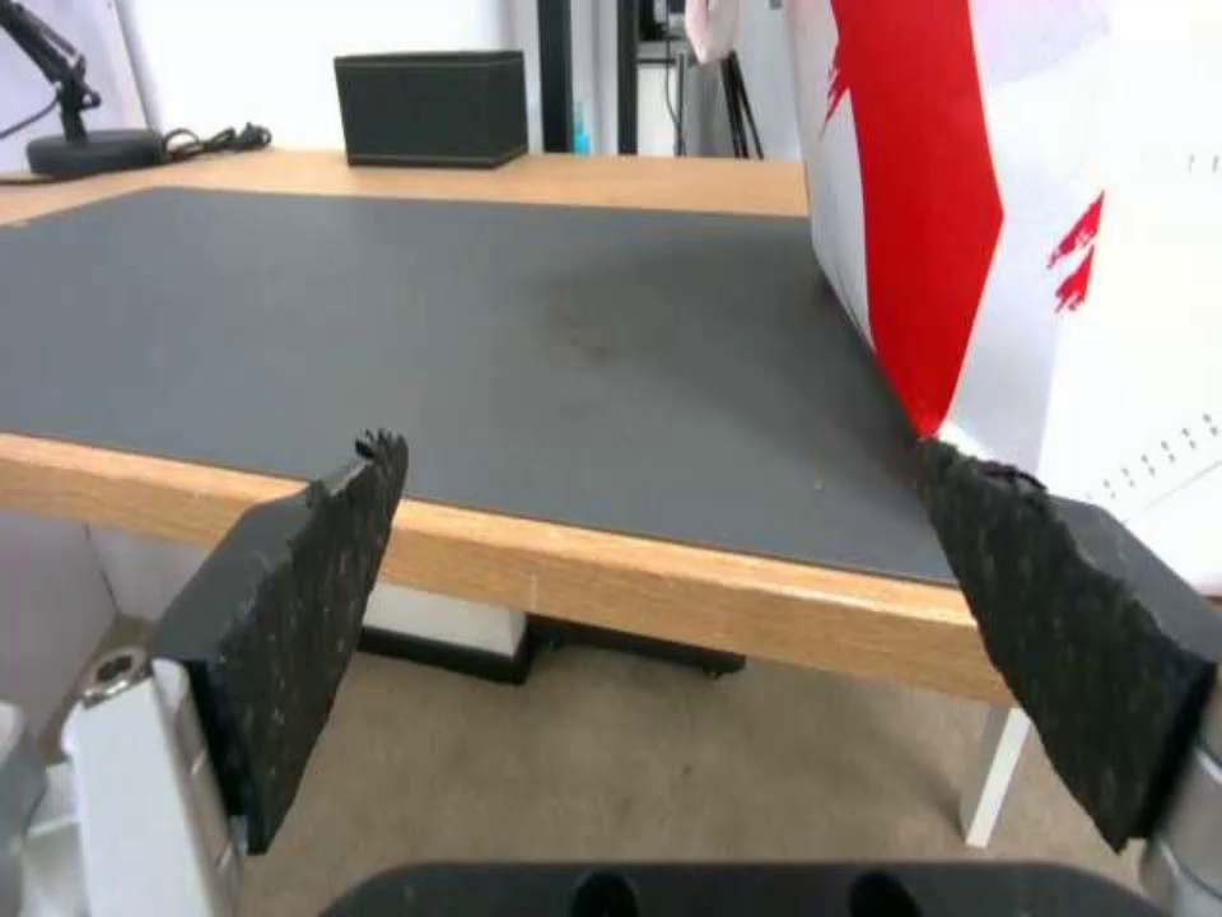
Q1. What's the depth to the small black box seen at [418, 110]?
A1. 74 centimeters

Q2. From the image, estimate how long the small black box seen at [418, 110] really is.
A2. 22 centimeters

